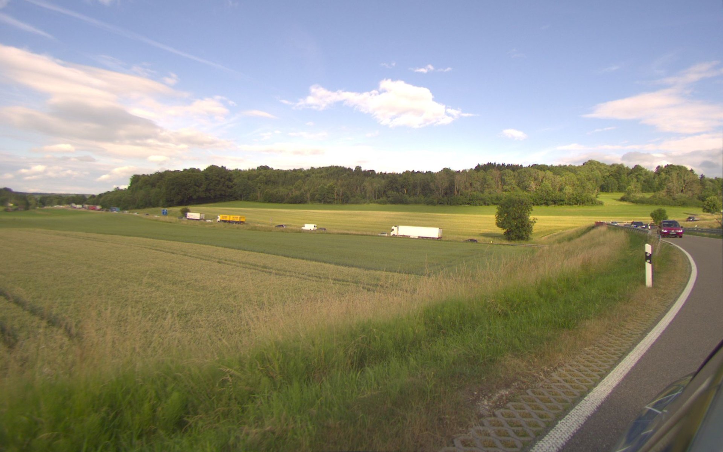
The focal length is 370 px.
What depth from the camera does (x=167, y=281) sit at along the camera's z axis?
95.2 ft

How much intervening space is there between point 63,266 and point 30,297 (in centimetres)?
1308

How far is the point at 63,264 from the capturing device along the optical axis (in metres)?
32.9

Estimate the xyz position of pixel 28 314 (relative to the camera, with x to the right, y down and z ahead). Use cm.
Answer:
(-1556, 424, 1770)

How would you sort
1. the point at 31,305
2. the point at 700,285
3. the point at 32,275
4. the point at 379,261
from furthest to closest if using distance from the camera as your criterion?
the point at 379,261
the point at 32,275
the point at 31,305
the point at 700,285

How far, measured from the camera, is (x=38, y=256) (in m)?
36.7

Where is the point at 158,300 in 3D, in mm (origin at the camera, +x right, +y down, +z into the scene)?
(-11850, 4497, 22371)

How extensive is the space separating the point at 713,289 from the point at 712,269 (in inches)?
205

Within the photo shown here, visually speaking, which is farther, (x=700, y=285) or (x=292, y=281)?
(x=292, y=281)

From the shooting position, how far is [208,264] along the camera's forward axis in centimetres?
3912

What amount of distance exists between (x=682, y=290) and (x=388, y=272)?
1220 inches

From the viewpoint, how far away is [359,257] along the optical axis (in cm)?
5016

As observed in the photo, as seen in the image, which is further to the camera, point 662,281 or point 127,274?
point 127,274

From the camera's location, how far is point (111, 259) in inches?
1474

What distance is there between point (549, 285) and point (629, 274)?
15.0 feet

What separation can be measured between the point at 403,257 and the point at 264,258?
19.9 meters

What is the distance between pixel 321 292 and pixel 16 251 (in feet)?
120

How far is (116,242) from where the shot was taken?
56.7 m

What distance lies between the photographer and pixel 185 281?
29007mm

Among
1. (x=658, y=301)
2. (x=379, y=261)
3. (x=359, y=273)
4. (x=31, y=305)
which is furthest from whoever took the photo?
(x=379, y=261)

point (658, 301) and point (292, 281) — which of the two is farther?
point (292, 281)

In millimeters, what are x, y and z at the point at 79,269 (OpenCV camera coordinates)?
(-23079, 3829, 31155)

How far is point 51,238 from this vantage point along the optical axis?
58.5 meters
